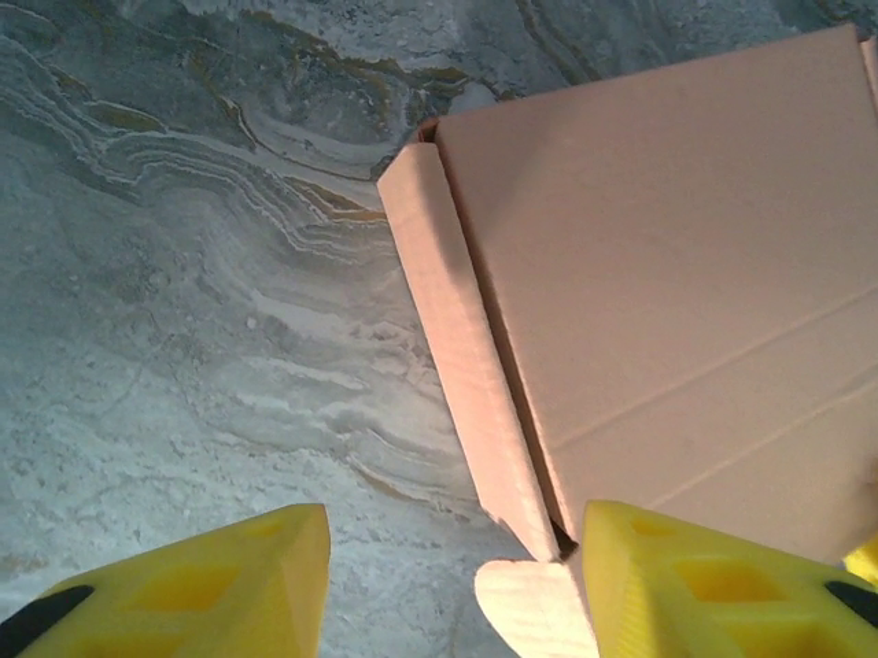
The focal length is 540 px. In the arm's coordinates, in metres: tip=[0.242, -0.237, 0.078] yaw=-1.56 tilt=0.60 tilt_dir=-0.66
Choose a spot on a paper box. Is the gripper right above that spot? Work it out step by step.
Paper box: at (638, 254)
Spot straight below the gripper: (364, 456)
Error right in the picture: about 0.058 m
Error up in the picture: about 0.053 m
Picture right, in the arm's axes = (cos(yaw), sin(yaw)) = (cos(-1.56), sin(-1.56)) = (0.011, -1.000)
Picture up, in the arm's axes = (-sin(yaw), cos(yaw)) = (1.000, 0.011)
Move = error right * picture right + error up * picture up = 0.058 * (0.011, -1.000) + 0.053 * (1.000, 0.011) = (0.054, -0.057) m
Goal = tip + move = (0.242, -0.237) + (0.054, -0.057) = (0.296, -0.294) m
Length of the move = sqrt(0.054^2 + (-0.057)^2) = 0.079 m
Lined up (within 0.02 m)? 0.079 >= 0.02, so no
